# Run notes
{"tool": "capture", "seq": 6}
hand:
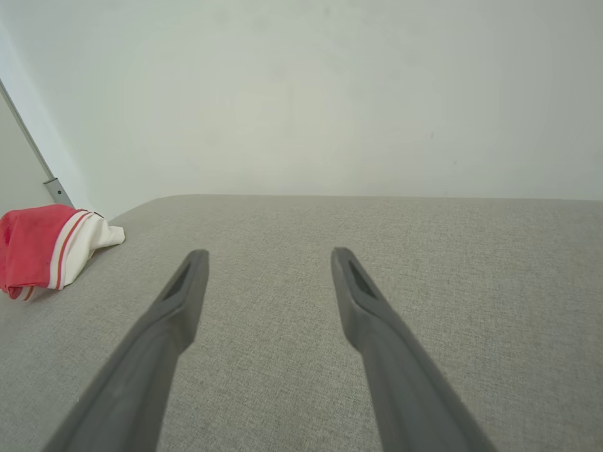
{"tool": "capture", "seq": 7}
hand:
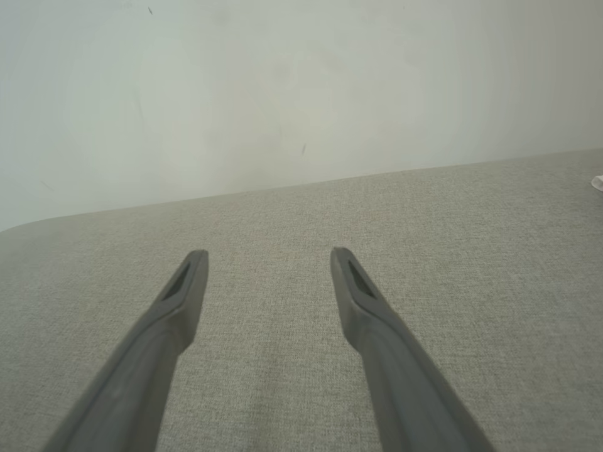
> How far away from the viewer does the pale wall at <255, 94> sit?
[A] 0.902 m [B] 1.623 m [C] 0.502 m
[C] 0.502 m
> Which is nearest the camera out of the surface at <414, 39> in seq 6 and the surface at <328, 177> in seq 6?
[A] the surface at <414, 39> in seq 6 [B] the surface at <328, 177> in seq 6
[A] the surface at <414, 39> in seq 6
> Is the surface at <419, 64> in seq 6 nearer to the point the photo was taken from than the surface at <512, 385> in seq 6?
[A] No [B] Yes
[A] No
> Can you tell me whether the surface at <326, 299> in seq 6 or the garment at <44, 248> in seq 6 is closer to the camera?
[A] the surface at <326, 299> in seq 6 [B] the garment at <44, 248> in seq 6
[A] the surface at <326, 299> in seq 6
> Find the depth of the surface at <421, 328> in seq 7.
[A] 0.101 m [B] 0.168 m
[B] 0.168 m
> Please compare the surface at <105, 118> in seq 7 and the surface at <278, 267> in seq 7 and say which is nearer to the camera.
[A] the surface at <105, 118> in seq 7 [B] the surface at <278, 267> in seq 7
[B] the surface at <278, 267> in seq 7
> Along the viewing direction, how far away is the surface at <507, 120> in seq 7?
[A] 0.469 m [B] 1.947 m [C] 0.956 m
[A] 0.469 m
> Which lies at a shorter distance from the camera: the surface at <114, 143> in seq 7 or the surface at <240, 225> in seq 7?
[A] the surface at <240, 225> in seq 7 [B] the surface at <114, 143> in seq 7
[A] the surface at <240, 225> in seq 7
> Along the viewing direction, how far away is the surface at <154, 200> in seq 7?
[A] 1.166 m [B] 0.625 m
[B] 0.625 m
